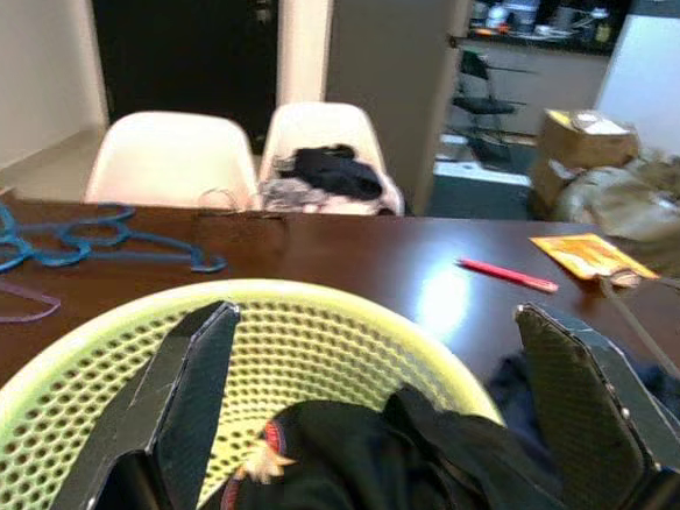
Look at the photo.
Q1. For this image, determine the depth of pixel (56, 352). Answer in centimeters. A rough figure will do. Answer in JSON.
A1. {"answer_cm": 31}

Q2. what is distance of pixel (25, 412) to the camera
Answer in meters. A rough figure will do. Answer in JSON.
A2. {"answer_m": 0.28}

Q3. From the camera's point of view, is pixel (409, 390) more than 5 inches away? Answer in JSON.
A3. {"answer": true}

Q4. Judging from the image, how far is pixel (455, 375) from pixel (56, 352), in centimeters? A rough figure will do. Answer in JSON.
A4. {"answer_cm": 27}

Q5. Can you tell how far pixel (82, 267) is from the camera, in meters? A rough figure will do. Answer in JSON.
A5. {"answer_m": 0.59}

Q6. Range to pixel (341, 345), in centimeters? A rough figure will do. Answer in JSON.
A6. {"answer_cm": 38}

